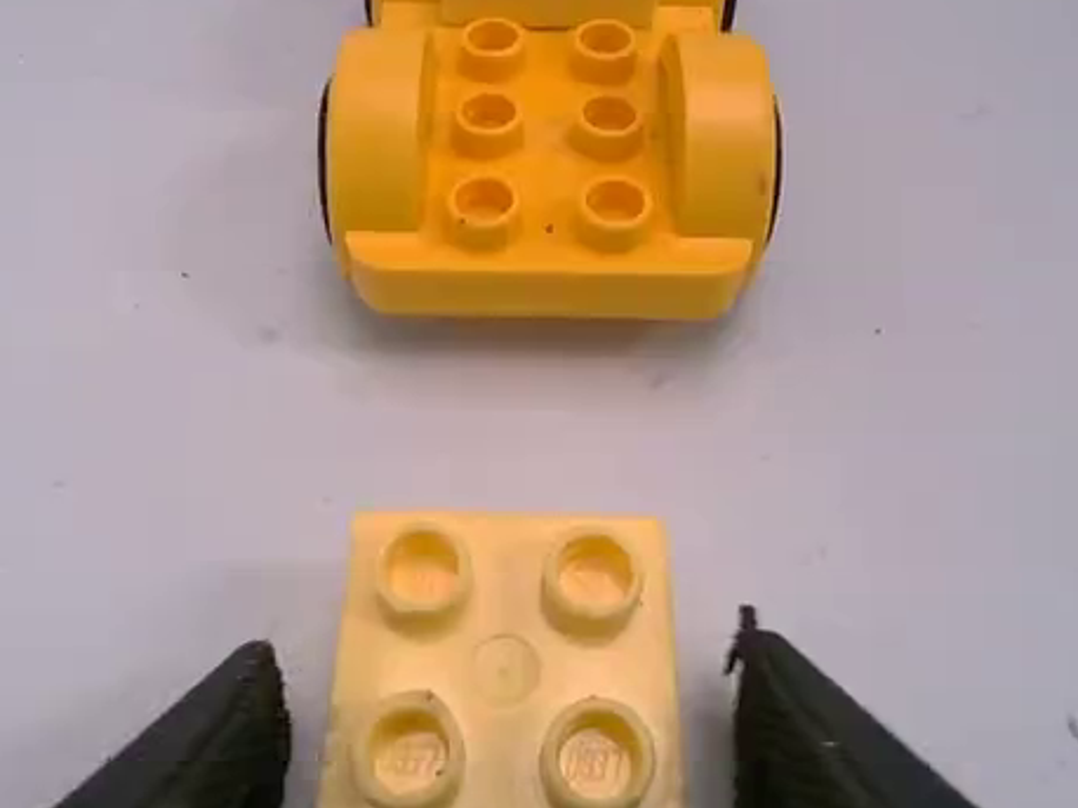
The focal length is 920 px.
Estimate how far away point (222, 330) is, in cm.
13.1
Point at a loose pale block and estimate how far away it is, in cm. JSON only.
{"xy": [504, 722], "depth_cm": 8.2}
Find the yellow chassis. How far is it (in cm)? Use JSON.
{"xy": [549, 156], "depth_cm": 12.0}
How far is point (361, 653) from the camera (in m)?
0.086
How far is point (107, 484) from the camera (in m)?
0.117
